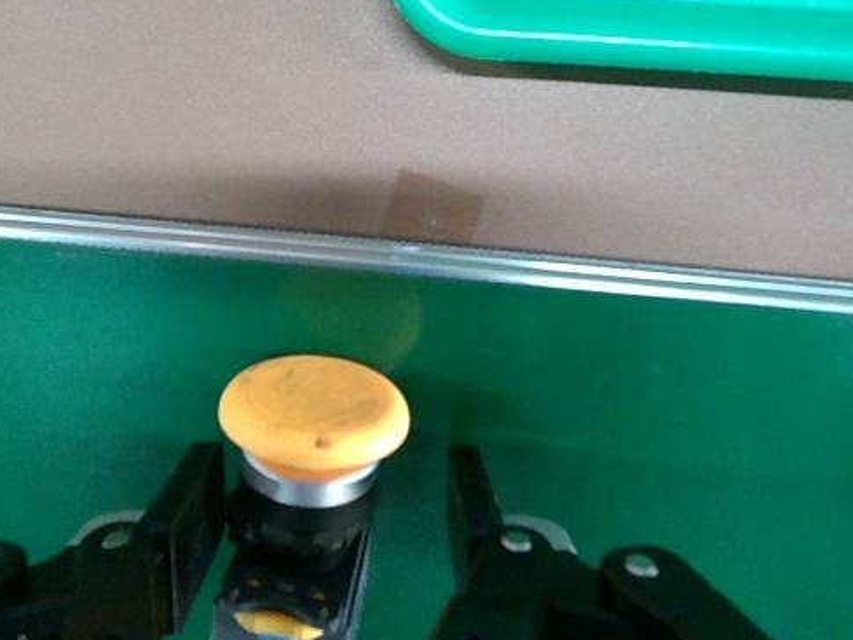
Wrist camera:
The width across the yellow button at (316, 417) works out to 3.8 centimetres.
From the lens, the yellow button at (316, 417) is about 13.2 centimetres away.
